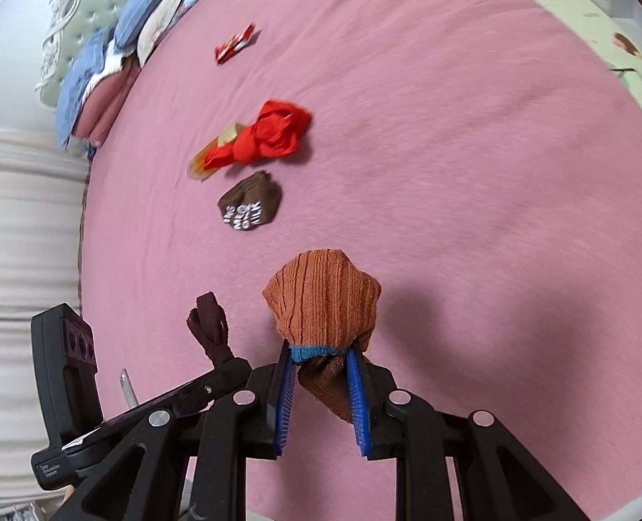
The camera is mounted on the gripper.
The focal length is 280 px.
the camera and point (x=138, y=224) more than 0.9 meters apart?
No
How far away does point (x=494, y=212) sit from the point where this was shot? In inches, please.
6.9 inches
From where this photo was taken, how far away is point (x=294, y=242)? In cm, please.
27.6 centimeters
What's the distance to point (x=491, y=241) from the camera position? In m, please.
0.175 meters
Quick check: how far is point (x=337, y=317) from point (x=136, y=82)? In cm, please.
155.7 centimeters
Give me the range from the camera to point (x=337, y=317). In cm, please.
10.1 centimeters
